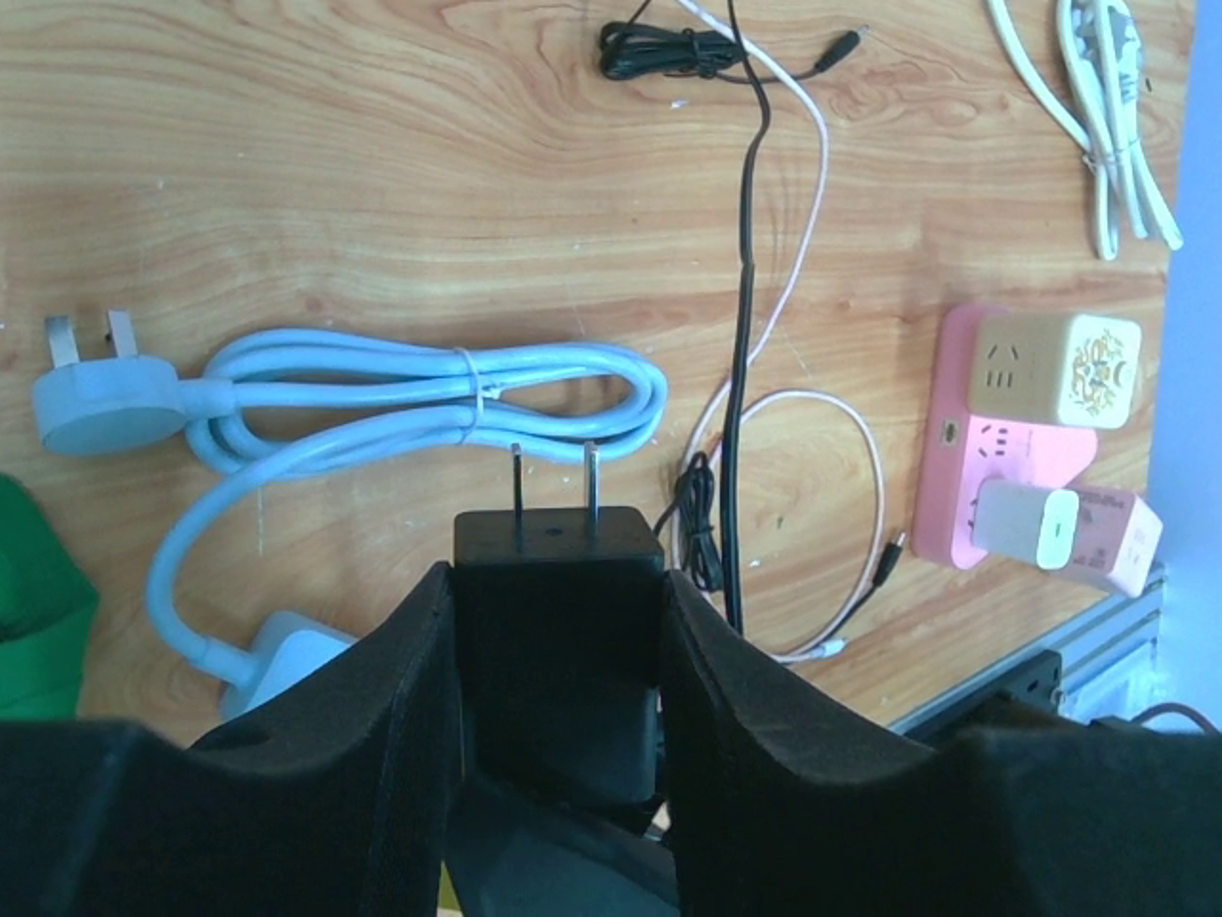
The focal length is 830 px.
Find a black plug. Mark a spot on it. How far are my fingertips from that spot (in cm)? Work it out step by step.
Where the fingertips would meet: at (564, 570), depth ≈ 14.9 cm
Black plug: at (558, 558), depth ≈ 12.7 cm
Ahead = object depth − fingertip depth = 12.7 − 14.9 = -2.2 cm
Right of the fingertips ≈ -0.1 cm
Down from the fingertips ≈ -0.4 cm
Distance = √(ahead² + right² + down²) = √((-2.2)² + (-0.1)² + (-0.4)²) = 2.2 cm
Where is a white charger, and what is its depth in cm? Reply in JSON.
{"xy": [1043, 524], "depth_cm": 43.4}
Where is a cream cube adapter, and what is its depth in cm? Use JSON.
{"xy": [1054, 371], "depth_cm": 40.6}
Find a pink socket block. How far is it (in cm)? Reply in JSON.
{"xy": [986, 470], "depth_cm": 47.1}
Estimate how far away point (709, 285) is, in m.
0.370
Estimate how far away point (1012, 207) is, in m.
0.504
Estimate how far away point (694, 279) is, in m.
0.364
